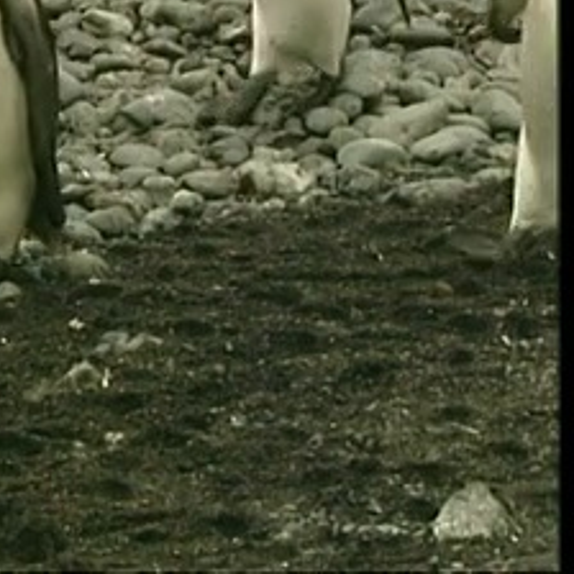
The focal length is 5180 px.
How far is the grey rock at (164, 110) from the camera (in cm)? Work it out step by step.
Edge pixels: (120, 111), (199, 106)
True span: about 18.8 cm
Span in pixels = sqrt((199 - 120)^2 + (111 - 106)^2) = 79 px
Depth = focal length * true span / span in pixels = 5180 * 18.8 / 79 = 1232.7 cm
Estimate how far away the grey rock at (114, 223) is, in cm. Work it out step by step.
Edge pixels: (92, 227), (135, 216)
True span: about 9.0 cm
Span in pixels = sqrt((135 - 92)^2 + (227 - 216)^2) = 44 px
Depth = focal length * true span / span in pixels = 5180 * 9.0 / 44 = 1059.5 cm
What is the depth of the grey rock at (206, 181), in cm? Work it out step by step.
Edge pixels: (182, 182), (238, 182)
True span: about 12.2 cm
Span in pixels = 238 - 182 = 56 px
Depth = focal length * true span / span in pixels = 5180 * 12.2 / 56 = 1128.5 cm
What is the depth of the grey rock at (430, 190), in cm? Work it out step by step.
Edge pixels: (396, 196), (472, 185)
True span: about 15.9 cm
Span in pixels = sqrt((472 - 396)^2 + (196 - 185)^2) = 77 px
Depth = focal length * true span / span in pixels = 5180 * 15.9 / 77 = 1069.6 cm
